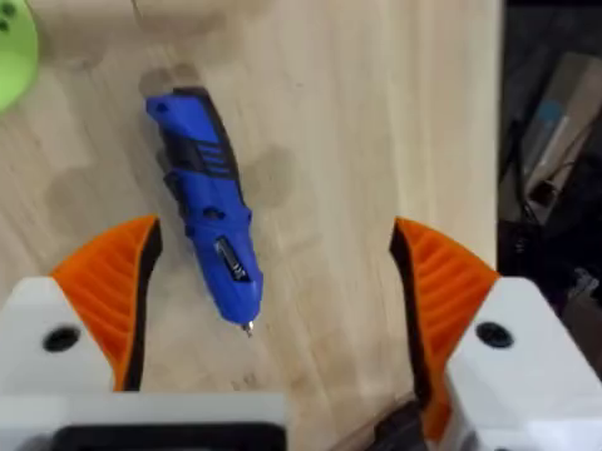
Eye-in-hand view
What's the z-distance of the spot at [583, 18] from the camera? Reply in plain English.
The spot at [583, 18] is at a depth of 1818 millimeters.
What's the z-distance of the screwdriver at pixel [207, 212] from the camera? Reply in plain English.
The screwdriver at pixel [207, 212] is at a depth of 336 millimeters.
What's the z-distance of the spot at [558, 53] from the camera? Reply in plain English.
The spot at [558, 53] is at a depth of 1830 millimeters.
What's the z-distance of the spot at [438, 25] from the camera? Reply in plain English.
The spot at [438, 25] is at a depth of 426 millimeters.
